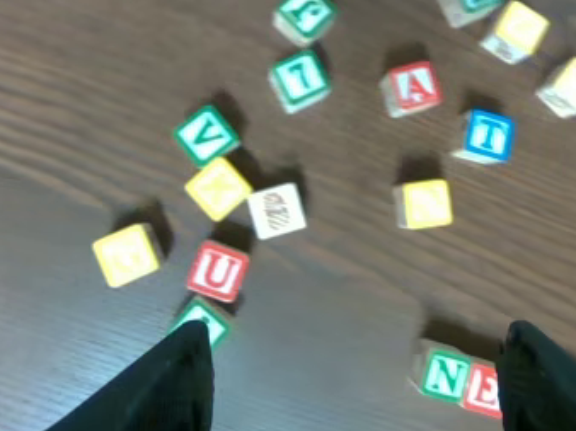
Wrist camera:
Query: What's the distance between the gripper's fingertips and the yellow-faced cube @ (421, 198)?
1) 10.9 inches
2) 7.7 inches
3) 22.1 inches
4) 15.6 inches
Result: 1
Query: What's the spacing between the jaw tips and the block @ (573, 89)?
1) 13.8 inches
2) 8.9 inches
3) 33.2 inches
4) 21.4 inches
Result: 1
Query: Which is closer to your fingertips, the yellow cube @ (217, 188) or the yellow-topped cube @ (512, 38)?
1) the yellow cube
2) the yellow-topped cube
Result: 1
